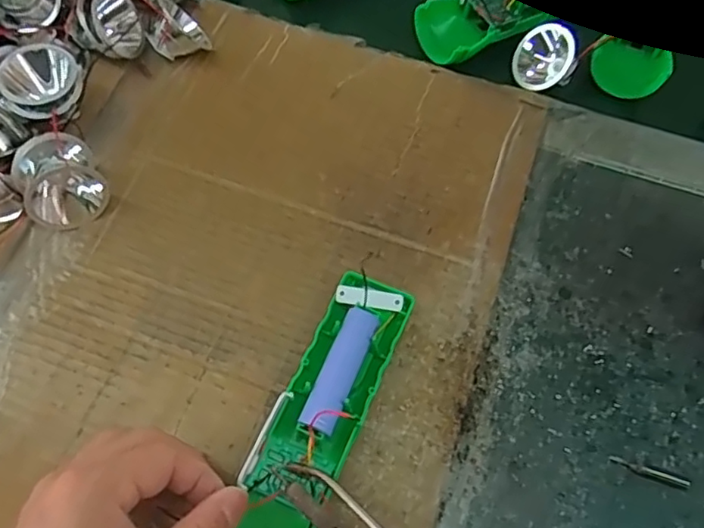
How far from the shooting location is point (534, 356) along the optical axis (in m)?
0.334

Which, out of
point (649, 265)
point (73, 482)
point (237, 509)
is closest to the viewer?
point (73, 482)

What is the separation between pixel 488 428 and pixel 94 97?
30.6 cm

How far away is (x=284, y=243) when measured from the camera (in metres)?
0.353

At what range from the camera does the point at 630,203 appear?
0.365m

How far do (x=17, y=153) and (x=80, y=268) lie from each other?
0.069m

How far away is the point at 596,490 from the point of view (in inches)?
12.14

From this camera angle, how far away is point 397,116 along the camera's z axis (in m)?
0.380

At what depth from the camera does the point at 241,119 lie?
0.382 meters

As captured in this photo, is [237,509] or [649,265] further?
[649,265]

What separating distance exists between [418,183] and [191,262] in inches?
5.56

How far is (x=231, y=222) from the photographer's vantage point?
1.169 ft

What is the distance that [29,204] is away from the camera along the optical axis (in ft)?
1.055

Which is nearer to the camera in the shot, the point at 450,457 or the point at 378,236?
the point at 450,457

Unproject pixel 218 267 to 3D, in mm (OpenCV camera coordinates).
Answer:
(-77, 2, 346)

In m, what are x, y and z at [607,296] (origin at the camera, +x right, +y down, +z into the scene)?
(0.146, 0.018, 0.346)

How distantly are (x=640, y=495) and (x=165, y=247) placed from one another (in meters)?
0.287

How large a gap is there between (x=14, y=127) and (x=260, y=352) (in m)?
0.184

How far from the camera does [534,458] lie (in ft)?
1.033

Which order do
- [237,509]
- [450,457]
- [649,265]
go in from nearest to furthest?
1. [237,509]
2. [450,457]
3. [649,265]

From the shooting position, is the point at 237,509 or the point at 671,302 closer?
the point at 237,509

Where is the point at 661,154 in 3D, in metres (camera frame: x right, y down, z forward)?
(0.191, -0.068, 0.373)

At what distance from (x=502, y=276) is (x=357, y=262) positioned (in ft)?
0.273
